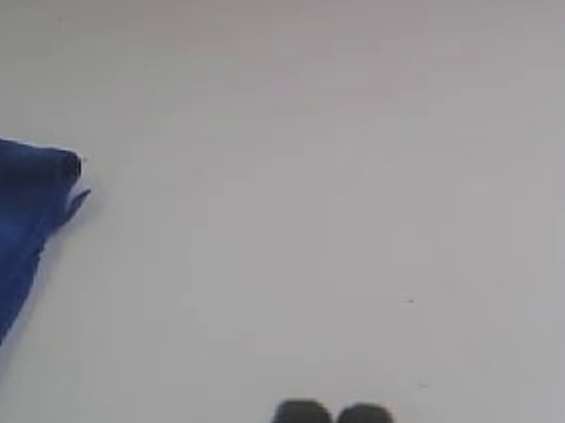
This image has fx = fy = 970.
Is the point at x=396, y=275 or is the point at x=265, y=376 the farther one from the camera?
The more distant is the point at x=396, y=275.
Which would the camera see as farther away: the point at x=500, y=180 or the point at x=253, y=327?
That would be the point at x=500, y=180.
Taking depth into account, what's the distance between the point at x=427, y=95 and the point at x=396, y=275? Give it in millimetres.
Best guess: 168 mm.
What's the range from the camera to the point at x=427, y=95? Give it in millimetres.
Roughly 542 mm.
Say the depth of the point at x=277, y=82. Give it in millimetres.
Looks like 542 mm.
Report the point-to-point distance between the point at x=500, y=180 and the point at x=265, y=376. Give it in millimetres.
They're about 182 mm apart.
